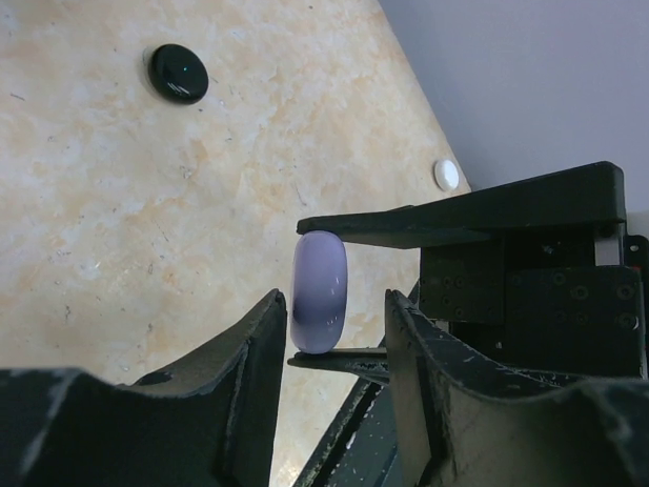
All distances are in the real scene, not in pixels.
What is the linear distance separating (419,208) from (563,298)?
0.066 meters

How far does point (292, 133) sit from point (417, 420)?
0.384 m

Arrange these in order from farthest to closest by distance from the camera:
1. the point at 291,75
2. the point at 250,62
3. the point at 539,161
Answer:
the point at 539,161, the point at 291,75, the point at 250,62

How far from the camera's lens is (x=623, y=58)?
54.0 centimetres

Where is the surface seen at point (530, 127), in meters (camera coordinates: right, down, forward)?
(0.332, -0.186, 0.651)

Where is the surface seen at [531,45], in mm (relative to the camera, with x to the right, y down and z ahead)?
(301, -288, 588)

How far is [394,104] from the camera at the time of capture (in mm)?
588

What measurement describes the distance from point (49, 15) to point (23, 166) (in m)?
0.116

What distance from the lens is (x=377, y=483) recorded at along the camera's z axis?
0.413 m

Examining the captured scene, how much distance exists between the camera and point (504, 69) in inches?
24.56

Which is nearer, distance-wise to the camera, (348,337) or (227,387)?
(227,387)

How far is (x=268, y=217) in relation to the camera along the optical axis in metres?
0.392

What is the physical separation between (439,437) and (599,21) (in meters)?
0.664

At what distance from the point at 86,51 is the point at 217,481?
13.25 inches

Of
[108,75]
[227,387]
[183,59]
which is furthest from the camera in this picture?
[183,59]

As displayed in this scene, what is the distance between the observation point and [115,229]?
0.294m

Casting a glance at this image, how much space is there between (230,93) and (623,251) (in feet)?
1.128

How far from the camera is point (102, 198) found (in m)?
0.293

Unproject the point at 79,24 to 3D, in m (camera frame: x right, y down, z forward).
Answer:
(-0.181, -0.161, 0.305)

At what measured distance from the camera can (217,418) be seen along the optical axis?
2.56 inches

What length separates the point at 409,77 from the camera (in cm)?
63.3

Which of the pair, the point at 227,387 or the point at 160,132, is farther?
the point at 160,132

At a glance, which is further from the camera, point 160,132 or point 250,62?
point 250,62
